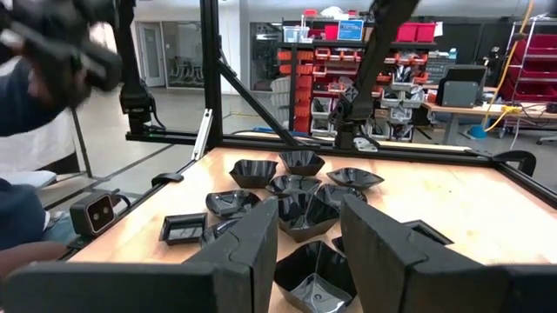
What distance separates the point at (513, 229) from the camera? approximately 44.6 cm
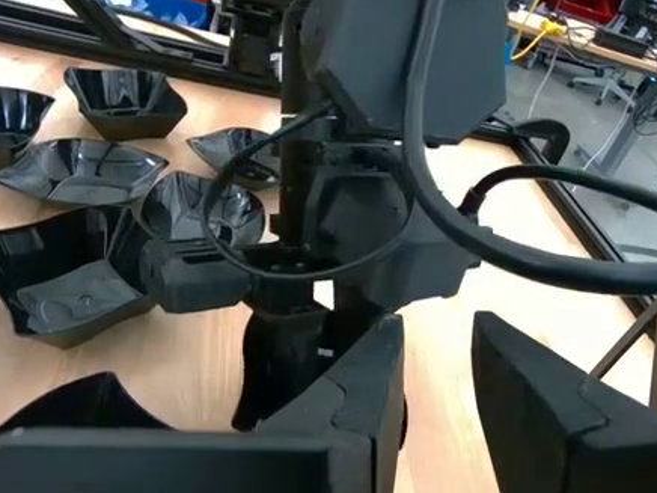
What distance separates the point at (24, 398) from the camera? approximately 26.4 cm
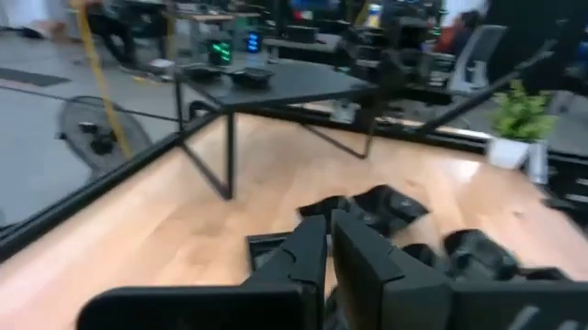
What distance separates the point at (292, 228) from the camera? approximately 42.3 cm
